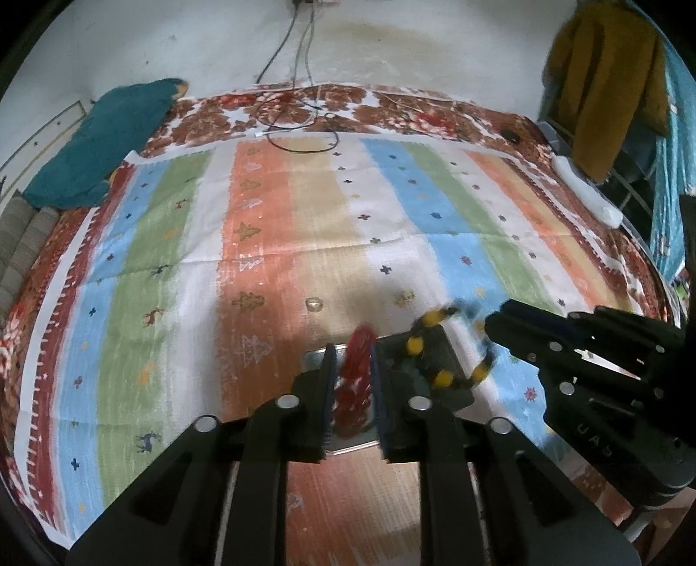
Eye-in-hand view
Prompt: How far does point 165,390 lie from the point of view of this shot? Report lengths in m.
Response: 0.226 metres.

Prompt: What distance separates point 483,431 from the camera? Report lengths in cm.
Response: 6.4 centimetres.

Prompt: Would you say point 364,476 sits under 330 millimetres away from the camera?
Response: Yep.

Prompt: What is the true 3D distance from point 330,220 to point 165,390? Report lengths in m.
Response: 0.341 metres.

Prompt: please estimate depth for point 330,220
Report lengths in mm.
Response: 422 millimetres.

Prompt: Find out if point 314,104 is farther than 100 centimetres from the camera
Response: Nope.

